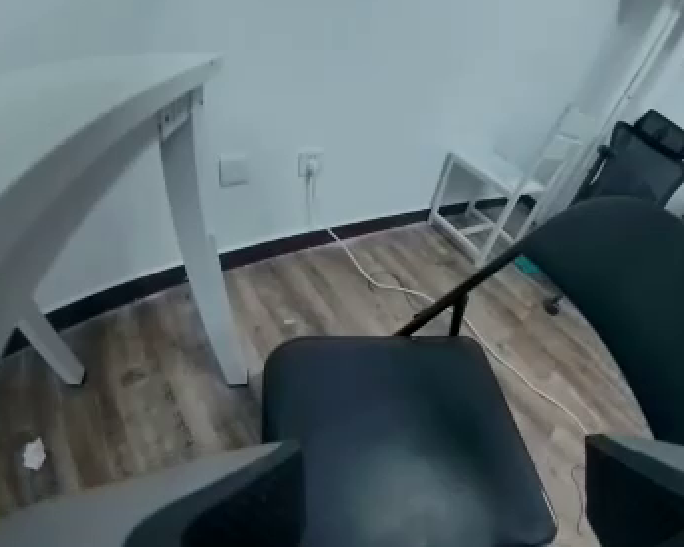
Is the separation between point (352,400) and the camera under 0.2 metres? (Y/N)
N
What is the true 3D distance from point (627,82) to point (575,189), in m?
0.801 metres
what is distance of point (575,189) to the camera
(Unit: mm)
1611 millimetres
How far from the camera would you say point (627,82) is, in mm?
1095 millimetres
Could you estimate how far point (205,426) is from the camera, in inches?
29.3 inches
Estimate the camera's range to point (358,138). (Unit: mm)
1076 millimetres
